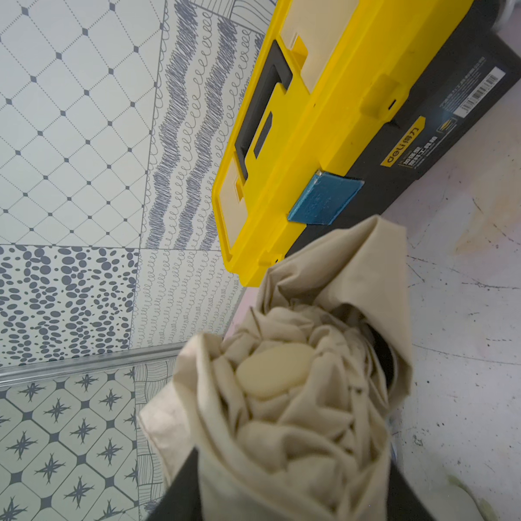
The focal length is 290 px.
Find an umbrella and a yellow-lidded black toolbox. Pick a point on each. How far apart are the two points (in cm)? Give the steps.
Umbrella: pixel (277, 406), depth ≈ 6.7 cm
Yellow-lidded black toolbox: pixel (321, 113), depth ≈ 22.7 cm
Gap across the image ≈ 13.9 cm
Depth gap = 22.7 − 6.7 = 16.0 cm
Distance = √(gap across the image² + depth gap²) = √(13.9² + 16.0²) = 21.2 cm
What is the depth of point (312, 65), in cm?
23.7
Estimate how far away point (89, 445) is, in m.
0.69
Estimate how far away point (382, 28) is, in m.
0.19
